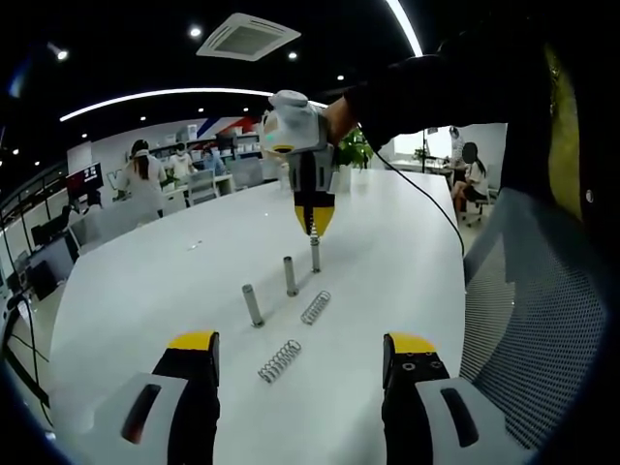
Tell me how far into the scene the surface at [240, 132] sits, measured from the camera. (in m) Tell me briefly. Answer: 5.125 m, roughly.
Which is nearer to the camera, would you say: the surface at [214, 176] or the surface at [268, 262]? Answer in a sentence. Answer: The surface at [268, 262] is the nearer one.
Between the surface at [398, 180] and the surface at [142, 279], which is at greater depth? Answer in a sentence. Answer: The surface at [398, 180] sits farther back.
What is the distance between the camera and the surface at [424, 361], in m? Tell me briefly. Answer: About 0.070 m from the camera.
